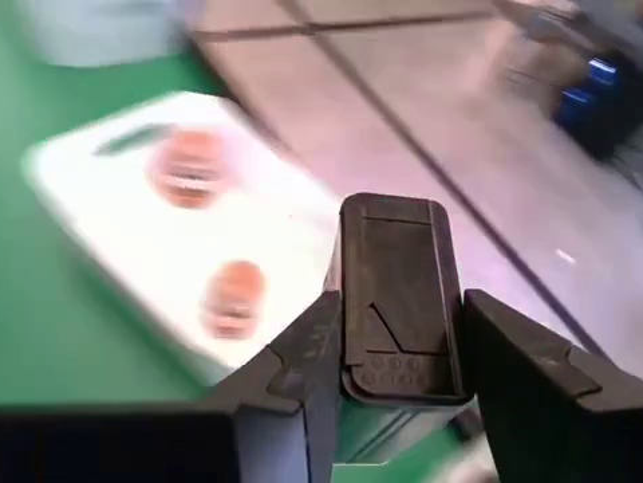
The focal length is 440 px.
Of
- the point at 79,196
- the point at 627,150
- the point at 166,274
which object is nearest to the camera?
the point at 79,196

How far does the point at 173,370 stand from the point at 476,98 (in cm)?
244.3

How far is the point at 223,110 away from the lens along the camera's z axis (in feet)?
1.135

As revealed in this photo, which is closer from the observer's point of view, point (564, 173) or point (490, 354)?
point (490, 354)

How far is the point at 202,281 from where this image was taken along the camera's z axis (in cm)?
34.2

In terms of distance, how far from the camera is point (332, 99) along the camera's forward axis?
6.402 ft

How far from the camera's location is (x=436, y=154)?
1.964 m

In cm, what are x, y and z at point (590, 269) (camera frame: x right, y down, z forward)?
(121.0, 12.4, 186.4)

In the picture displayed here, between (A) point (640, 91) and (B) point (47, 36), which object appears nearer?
(B) point (47, 36)

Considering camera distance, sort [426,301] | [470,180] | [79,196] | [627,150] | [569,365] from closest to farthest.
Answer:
[569,365], [426,301], [79,196], [470,180], [627,150]

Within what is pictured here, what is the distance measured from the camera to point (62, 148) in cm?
28.3

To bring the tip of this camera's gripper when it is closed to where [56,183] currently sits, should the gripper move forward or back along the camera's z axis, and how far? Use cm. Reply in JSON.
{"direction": "forward", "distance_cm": 16.9}

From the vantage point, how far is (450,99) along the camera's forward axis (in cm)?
226.9

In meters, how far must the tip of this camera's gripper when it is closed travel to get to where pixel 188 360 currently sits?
0.238

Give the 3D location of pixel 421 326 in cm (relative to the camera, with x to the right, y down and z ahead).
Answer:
(2.2, 1.9, 9.5)

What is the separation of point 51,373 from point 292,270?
17.8 cm

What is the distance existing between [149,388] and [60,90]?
287mm

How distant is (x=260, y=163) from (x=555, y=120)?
2729 millimetres

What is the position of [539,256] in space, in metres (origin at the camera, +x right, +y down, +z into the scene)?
(0.937, 0.067, 1.801)

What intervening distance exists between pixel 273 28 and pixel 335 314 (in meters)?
2.295

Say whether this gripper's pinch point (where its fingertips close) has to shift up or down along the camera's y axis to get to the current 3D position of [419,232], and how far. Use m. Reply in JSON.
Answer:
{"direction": "up", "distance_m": 0.022}

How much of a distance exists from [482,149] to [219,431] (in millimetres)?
2277

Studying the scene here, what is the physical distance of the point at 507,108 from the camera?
2421 mm

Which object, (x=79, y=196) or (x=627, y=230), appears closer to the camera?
(x=79, y=196)

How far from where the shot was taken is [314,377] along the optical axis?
0.222 feet

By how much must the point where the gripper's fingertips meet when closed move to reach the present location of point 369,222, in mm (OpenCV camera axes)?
(-7, -24, 4)

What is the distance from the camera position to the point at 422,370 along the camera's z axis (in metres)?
0.090
